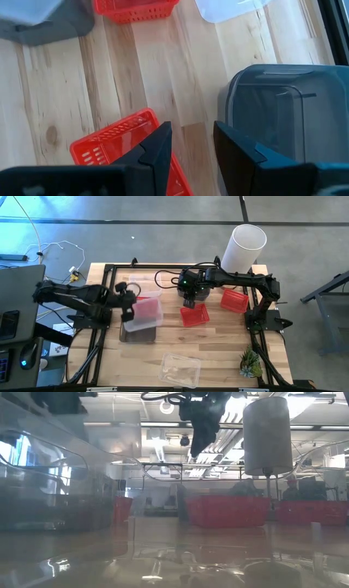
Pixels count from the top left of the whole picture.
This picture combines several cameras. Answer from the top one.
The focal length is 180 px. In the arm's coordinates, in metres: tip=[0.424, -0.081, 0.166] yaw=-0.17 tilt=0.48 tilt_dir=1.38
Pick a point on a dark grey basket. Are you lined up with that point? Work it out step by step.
Dark grey basket: pixel (278, 109)
Where the gripper would land: (182, 123)
Offset right in the picture ≈ 0.157 m
Offset up in the picture ≈ 0.022 m
Picture right, in the arm's axes = (cos(yaw), sin(yaw)) = (cos(-0.17), sin(-0.17)) = (0.986, -0.169)
Picture up, in the arm's axes = (-sin(yaw), cos(yaw)) = (0.169, 0.986)
Move = offset right * picture right + offset up * picture up = 0.157 * (0.986, -0.169) + 0.022 * (0.169, 0.986) = (0.159, -0.005) m
Target = tip + move = (0.424, -0.081) + (0.159, -0.005) = (0.583, -0.086) m
Length of the move = sqrt(0.159^2 + (-0.005)^2) = 0.159 m
Lined up (within 0.02 m)? 0.159 >= 0.02, so no
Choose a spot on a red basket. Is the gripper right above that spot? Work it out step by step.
Red basket: pixel (122, 146)
Where the gripper would land: (182, 123)
Offset right in the picture ≈ -0.091 m
Offset up in the picture ≈ -0.036 m
Picture right, in the arm's axes = (cos(yaw), sin(yaw)) = (cos(-0.17), sin(-0.17)) = (0.986, -0.169)
Picture up, in the arm's axes = (-sin(yaw), cos(yaw)) = (0.169, 0.986)
Move = offset right * picture right + offset up * picture up = -0.091 * (0.986, -0.169) + (-0.036) * (0.169, 0.986) = (-0.096, -0.020) m
Target = tip + move = (0.424, -0.081) + (-0.096, -0.020) = (0.328, -0.101) m
Length of the move = sqrt((-0.096)^2 + (-0.020)^2) = 0.098 m
Lined up (within 0.02 m)? 0.098 >= 0.02, so no
